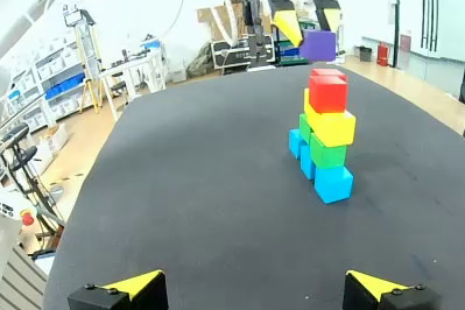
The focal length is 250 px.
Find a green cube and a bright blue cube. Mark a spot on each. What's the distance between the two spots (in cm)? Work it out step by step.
Green cube: pixel (328, 156), depth ≈ 24.0 cm
Bright blue cube: pixel (296, 139), depth ≈ 31.2 cm
Gap in the image plane ≈ 3.9 cm
Depth gap = 31.2 - 24.0 = 7.2 cm
Distance = √(gap in the image plane² + depth gap²) = √(3.9² + 7.2²) = 8.2 cm
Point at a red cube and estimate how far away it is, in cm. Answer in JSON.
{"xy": [328, 91], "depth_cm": 21.1}
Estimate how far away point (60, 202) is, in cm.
150.8
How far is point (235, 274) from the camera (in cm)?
20.0
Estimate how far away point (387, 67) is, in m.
3.75
